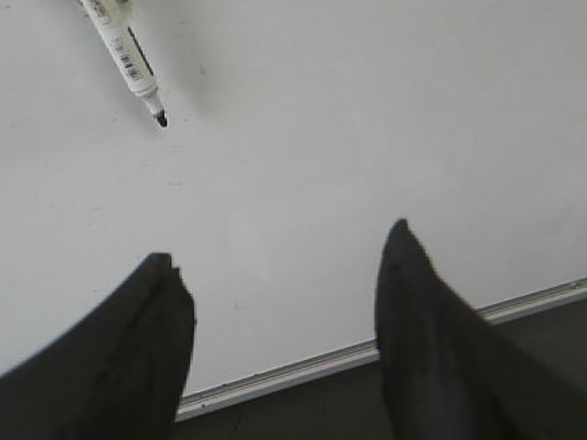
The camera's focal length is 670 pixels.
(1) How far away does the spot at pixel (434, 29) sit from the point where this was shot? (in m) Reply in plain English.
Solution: The camera is separated from the spot at pixel (434, 29) by 0.379 m.
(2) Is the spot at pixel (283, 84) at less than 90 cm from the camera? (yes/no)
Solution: Yes
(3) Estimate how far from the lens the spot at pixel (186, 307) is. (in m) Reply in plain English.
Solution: The camera sees the spot at pixel (186, 307) at a depth of 0.118 m.
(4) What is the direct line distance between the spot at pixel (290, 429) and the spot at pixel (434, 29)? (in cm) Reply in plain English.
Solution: In the real scene, the spot at pixel (290, 429) and the spot at pixel (434, 29) are separated by 80.4 cm, point to point.
